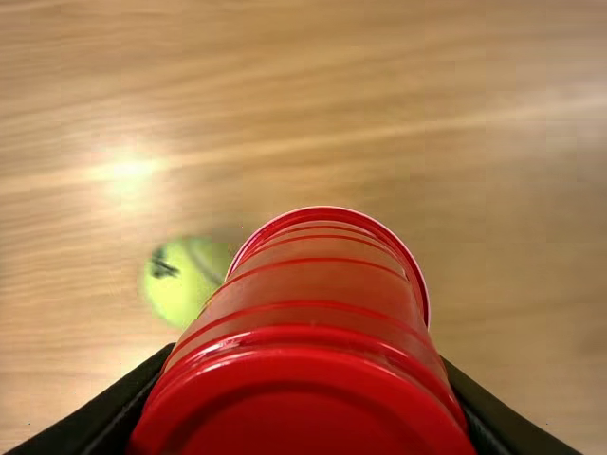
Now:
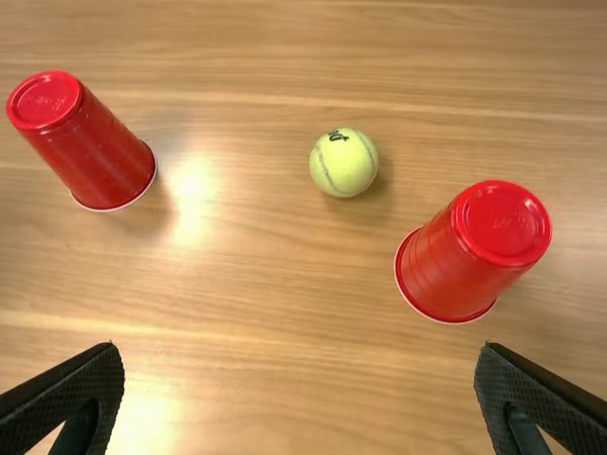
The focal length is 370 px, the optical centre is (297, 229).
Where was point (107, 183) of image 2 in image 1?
out of view
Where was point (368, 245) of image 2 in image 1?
hidden
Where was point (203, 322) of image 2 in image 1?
out of view
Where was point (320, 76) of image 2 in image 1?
[152, 120]
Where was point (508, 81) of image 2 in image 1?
[407, 72]
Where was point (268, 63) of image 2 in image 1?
[79, 114]
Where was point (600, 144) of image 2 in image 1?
[533, 151]
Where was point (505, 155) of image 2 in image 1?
[413, 195]
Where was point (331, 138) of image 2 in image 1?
[155, 272]
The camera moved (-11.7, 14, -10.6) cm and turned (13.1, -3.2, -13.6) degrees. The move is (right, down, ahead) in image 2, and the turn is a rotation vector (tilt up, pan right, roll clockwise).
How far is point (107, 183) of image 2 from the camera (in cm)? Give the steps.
Same point in image 1: out of view, so can't triangulate
Depth ≈ 36.1 cm
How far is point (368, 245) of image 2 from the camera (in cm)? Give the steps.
Same point in image 1: hidden, so can't triangulate
Depth ≈ 35.5 cm
